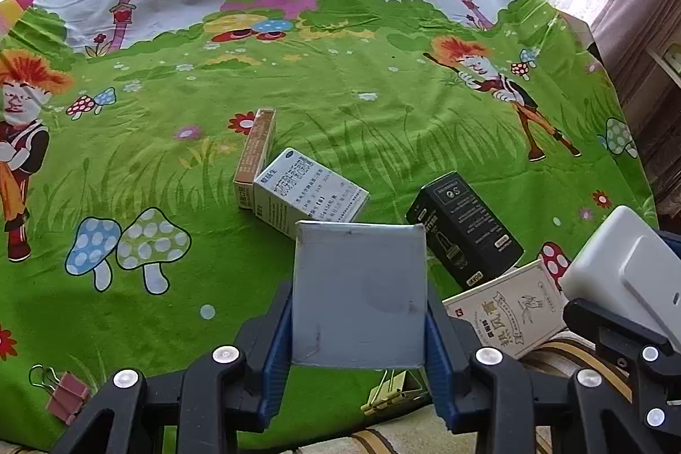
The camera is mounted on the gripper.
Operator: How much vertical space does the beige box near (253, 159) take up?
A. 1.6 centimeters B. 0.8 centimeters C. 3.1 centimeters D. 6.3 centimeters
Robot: C
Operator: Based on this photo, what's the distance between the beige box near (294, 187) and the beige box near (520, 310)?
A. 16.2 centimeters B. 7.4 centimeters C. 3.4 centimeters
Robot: A
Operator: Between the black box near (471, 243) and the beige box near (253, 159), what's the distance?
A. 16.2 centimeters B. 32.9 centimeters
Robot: A
